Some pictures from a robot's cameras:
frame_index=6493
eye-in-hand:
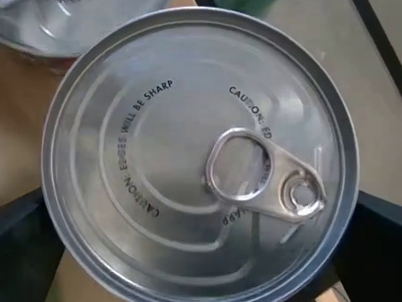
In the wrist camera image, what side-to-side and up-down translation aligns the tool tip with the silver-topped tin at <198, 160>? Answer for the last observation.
0.003 m to the left, 0.023 m up.
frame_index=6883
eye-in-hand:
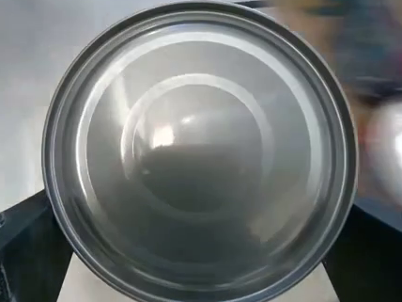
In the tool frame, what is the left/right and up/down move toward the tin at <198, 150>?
0.003 m to the left, 0.025 m up.
